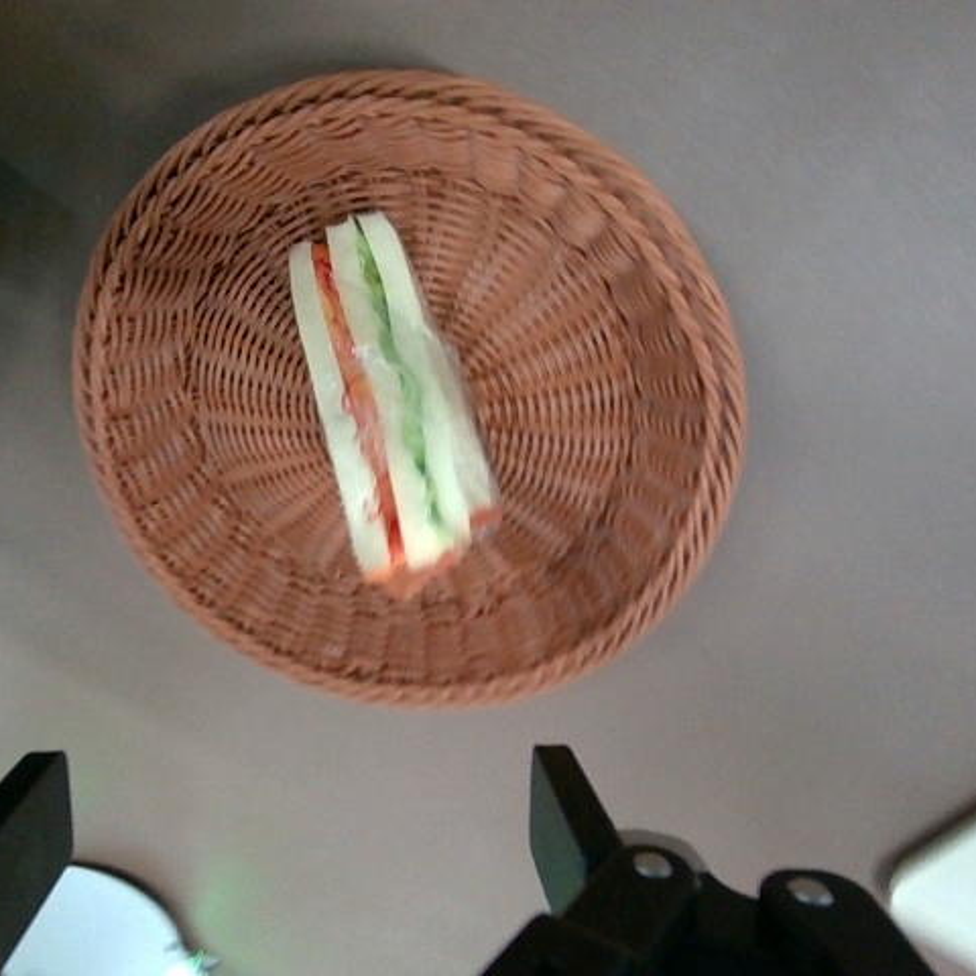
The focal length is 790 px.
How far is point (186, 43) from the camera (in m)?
0.332
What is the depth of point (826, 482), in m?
0.377
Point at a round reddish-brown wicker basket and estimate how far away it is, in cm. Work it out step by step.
Pixel: (608, 407)
Opposite edges: (255, 98), (564, 677)
Apparent span = sqrt((564 - 255)^2 + (677 - 98)^2) = 656 px
Actual span ≈ 28.7 cm
Distance from the camera = focal length * actual span / apparent span = 790 * 28.7 / 656 = 34.6 cm
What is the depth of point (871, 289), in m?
0.334
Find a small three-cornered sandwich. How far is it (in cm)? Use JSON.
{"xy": [383, 407], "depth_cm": 28.9}
